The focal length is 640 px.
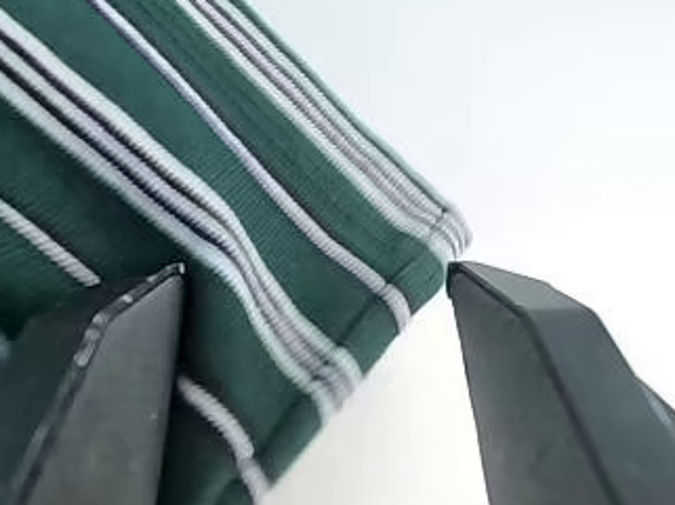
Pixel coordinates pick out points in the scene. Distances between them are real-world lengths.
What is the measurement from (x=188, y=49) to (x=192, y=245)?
0.040m

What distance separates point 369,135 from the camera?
0.432ft

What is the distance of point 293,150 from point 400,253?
2.7 centimetres

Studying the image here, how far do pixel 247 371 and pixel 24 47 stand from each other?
61mm

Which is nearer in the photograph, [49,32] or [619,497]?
[619,497]

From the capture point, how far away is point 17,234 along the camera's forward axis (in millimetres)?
86

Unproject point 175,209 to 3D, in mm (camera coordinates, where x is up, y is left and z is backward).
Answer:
(7, 25, -99)

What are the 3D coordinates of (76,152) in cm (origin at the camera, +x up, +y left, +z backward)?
(1.5, 4.0, -9.5)

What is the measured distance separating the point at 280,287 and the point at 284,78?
0.045 m

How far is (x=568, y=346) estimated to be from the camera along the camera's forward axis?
0.069 meters

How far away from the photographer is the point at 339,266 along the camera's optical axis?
111 mm

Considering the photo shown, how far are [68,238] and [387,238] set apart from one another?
2.20 inches

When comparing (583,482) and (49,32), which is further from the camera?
(49,32)

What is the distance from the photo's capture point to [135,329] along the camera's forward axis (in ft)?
0.241

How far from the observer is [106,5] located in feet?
0.360

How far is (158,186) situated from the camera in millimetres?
99

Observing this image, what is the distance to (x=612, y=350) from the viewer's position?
0.225 ft

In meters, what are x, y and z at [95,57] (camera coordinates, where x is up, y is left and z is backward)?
(0.032, 0.040, -0.103)

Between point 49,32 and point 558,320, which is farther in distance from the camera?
point 49,32

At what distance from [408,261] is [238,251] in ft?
0.109

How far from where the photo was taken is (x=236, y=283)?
99 mm
